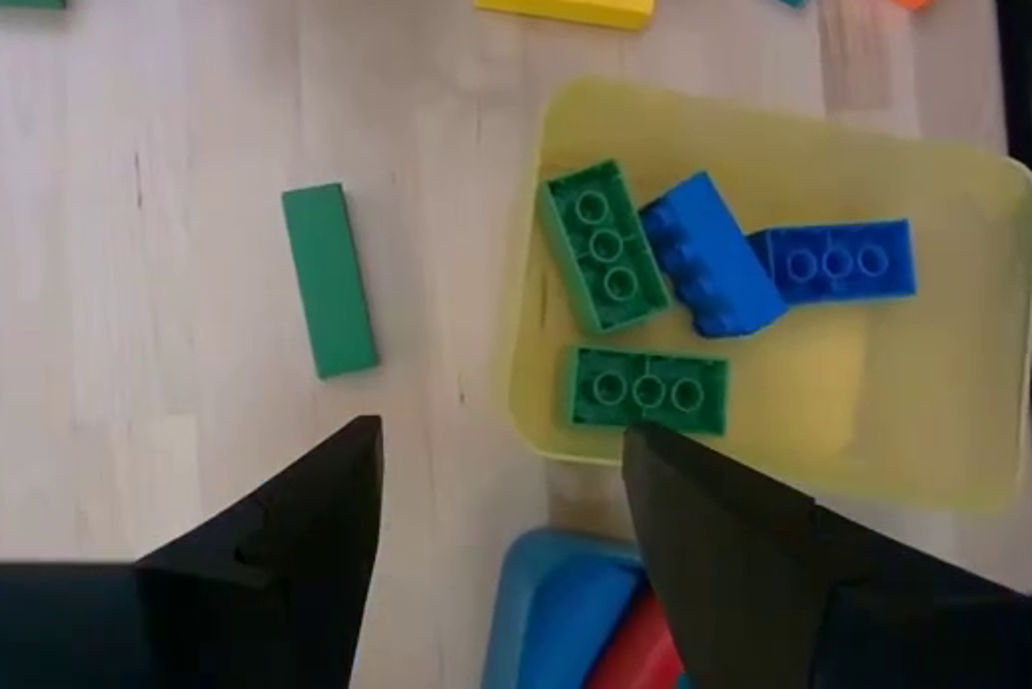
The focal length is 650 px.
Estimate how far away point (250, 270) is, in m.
0.263
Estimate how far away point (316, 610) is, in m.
0.067
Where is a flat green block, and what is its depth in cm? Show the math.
Pixel: (328, 280)
Opposite edges: (309, 186), (349, 371)
Apparent span = √((349 - 309)² + (371 - 186)²) = 189 px
True span ≈ 7.4 cm
Distance = focal length · true span / apparent span = 650 · 7.4 / 189 = 25.4 cm
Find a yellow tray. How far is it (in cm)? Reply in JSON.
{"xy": [941, 430], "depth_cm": 25.8}
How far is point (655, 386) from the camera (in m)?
0.253
